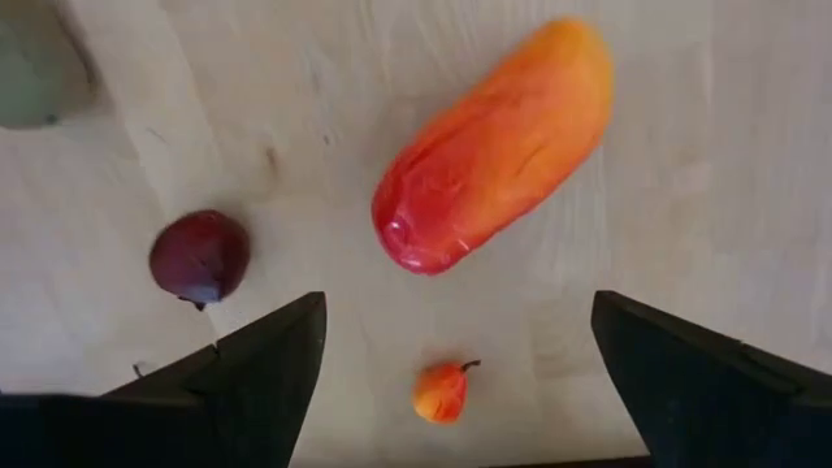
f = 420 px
**Question:** Identify the dark red round and give its position relative to the camera as x, y, z in mm, using the axes x right, y down, z forward.
**Answer:** (-107, 9, 204)

**Question:** xyz of the tiny orange ball relative to the camera, in mm, axes x right, y down, z forward.
**Answer:** (12, 90, 241)

